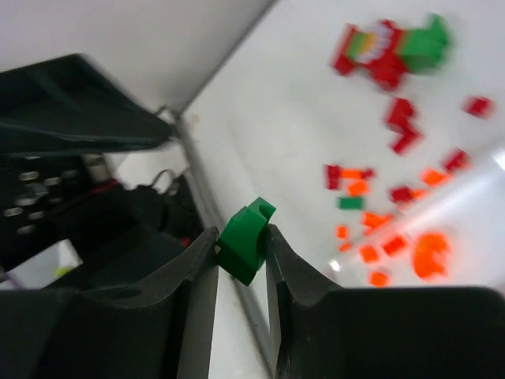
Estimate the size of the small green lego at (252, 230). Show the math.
Actual size ≈ 3.5 cm
Opposite edges: (227, 272), (269, 204)
Size in the image = sqrt((269 - 227)^2 + (272 - 204)^2) = 80 px
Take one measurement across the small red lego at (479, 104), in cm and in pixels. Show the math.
Actual size ≈ 2.1 cm
Opposite edges: (474, 115), (483, 97)
Size in the image = sqrt((483 - 474)^2 + (115 - 97)^2) = 20 px
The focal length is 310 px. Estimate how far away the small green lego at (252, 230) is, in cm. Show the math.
Distance = focal length * actual size / size in the image = 310 * 3.5 / 80 = 13.6 cm
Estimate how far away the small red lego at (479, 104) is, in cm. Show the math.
Distance = focal length * actual size / size in the image = 310 * 2.1 / 20 = 32.5 cm
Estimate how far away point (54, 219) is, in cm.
19.3
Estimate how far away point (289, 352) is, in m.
0.062
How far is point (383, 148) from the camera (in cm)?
39.1
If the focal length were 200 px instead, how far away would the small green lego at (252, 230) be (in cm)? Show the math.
Distance = focal length * actual size / size in the image = 200 * 3.5 / 80 = 8.8 cm
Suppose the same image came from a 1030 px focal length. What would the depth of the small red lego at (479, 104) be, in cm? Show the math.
Distance = focal length * actual size / size in the image = 1030 * 2.1 / 20 = 108.2 cm
